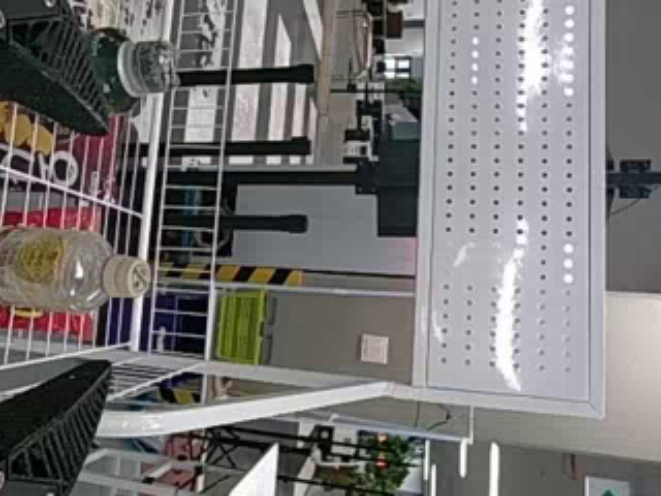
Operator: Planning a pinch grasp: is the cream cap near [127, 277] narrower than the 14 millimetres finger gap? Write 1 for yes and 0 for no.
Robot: 0
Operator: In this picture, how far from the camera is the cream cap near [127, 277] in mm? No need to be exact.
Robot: 322 millimetres.
